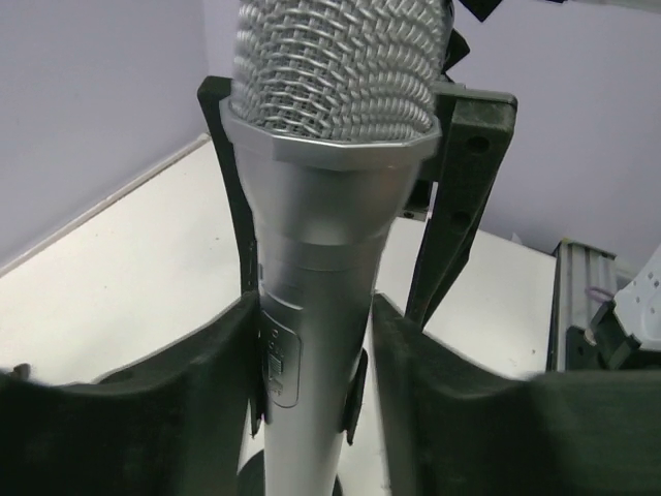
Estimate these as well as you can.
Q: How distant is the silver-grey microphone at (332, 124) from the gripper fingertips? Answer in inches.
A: 3.2
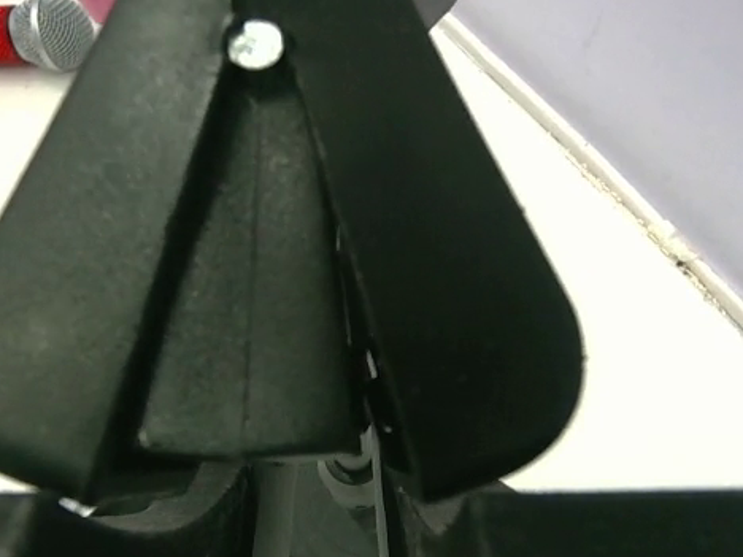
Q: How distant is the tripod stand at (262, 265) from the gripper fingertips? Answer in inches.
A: 3.4
